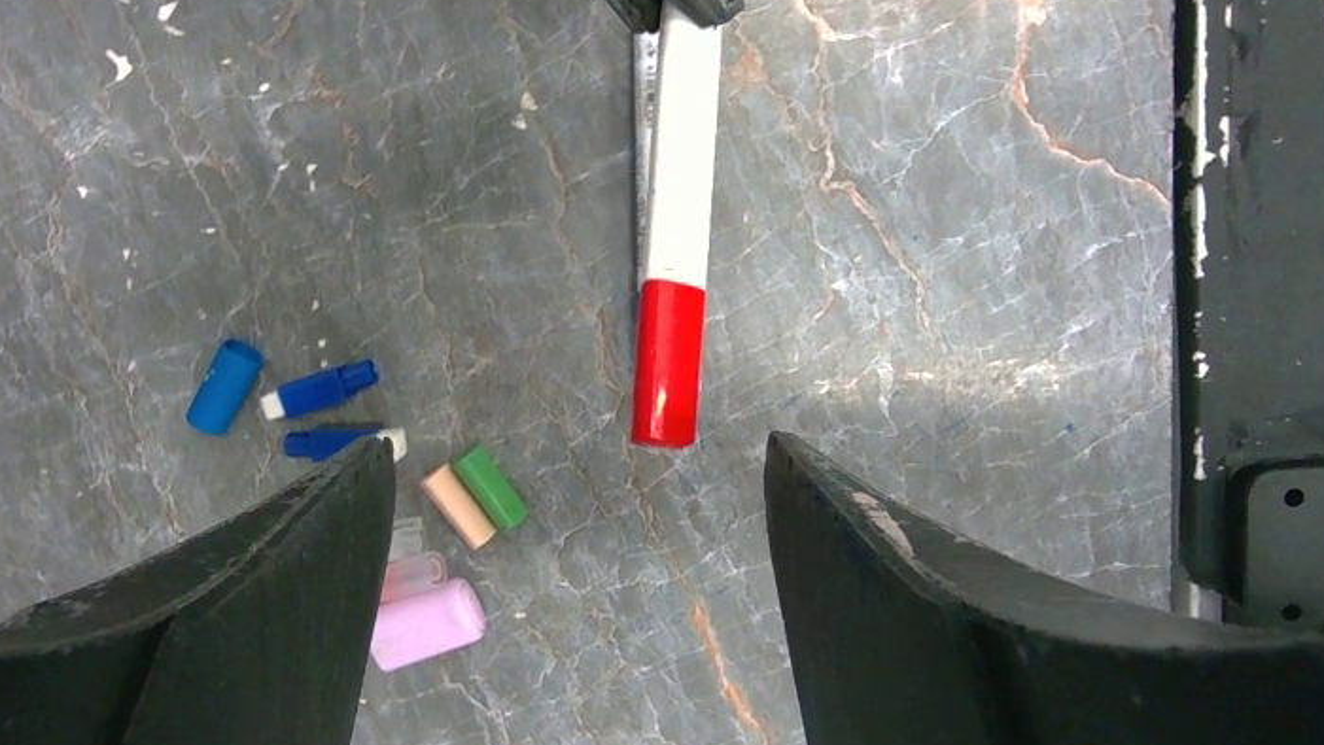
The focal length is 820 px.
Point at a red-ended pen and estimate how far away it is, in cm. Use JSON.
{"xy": [678, 188], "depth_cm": 15.3}
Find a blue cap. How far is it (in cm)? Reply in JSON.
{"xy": [237, 360], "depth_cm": 28.0}
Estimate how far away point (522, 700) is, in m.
0.304
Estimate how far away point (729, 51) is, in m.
0.268
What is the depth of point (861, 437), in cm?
28.2
